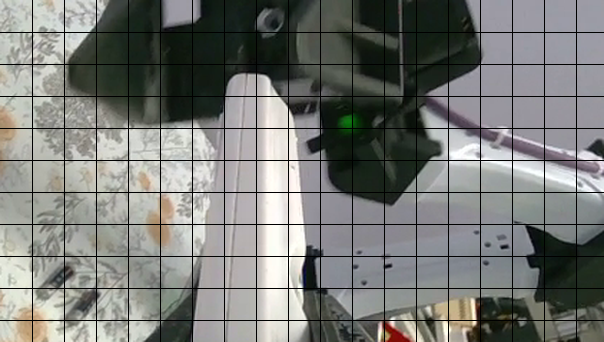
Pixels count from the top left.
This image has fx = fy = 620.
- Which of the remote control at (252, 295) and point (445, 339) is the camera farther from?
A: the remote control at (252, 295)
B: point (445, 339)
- B
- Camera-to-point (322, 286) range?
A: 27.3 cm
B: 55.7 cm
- B
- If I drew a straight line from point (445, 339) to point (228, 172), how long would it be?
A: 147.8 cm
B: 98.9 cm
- A
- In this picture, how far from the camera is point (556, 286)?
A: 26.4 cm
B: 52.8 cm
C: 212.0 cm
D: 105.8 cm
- B
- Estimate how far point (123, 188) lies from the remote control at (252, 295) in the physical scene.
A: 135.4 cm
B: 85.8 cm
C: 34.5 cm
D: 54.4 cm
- D
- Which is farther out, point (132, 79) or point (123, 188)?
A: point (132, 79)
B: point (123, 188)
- B
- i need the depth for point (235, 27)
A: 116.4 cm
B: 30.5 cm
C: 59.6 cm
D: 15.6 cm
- B
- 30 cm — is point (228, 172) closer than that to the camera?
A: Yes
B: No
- A
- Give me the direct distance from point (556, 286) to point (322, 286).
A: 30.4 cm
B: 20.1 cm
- B
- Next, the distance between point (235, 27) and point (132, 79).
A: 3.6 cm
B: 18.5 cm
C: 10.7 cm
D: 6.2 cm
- D
